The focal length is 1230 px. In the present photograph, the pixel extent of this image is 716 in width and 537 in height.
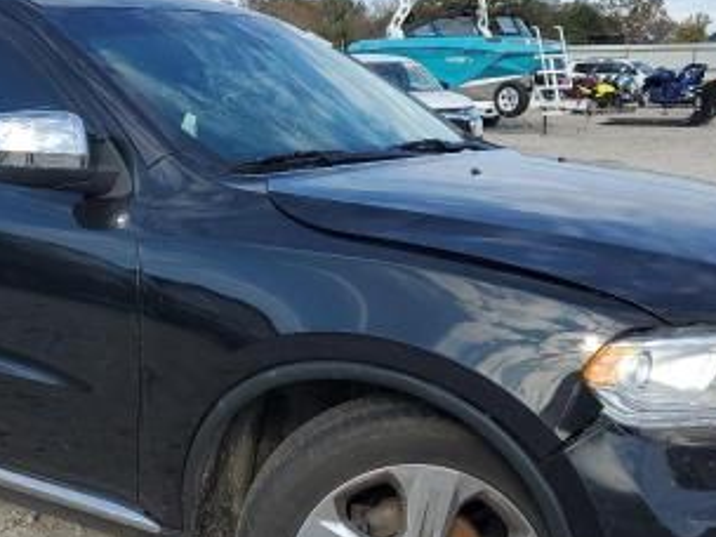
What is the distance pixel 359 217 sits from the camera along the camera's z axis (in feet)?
9.56

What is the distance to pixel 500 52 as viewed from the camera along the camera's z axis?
26814mm

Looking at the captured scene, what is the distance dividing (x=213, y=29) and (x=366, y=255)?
1429 millimetres

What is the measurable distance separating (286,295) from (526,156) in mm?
1506

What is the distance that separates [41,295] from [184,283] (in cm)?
47

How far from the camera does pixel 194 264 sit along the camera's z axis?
9.91 ft

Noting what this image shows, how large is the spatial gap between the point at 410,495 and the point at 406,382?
0.86 ft

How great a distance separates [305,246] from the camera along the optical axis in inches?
115

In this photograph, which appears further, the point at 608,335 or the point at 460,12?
the point at 460,12

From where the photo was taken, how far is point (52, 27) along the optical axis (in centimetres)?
345

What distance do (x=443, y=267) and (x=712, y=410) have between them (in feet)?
2.07

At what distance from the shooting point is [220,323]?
2.97 m

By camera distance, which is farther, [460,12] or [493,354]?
[460,12]

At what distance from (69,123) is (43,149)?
0.09 metres

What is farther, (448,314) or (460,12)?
(460,12)

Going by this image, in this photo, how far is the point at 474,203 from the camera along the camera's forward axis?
3.03 meters

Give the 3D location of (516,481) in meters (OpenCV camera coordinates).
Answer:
(0.35, 0.47, 2.73)

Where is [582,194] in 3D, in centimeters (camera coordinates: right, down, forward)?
(57, -19, 328)

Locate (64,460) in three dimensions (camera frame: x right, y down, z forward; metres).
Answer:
(-0.80, 0.53, 3.30)

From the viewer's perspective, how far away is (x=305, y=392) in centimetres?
307

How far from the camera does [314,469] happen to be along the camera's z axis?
111 inches

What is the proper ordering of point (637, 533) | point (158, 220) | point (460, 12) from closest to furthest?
point (637, 533) < point (158, 220) < point (460, 12)

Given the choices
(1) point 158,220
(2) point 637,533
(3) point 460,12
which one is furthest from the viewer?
(3) point 460,12
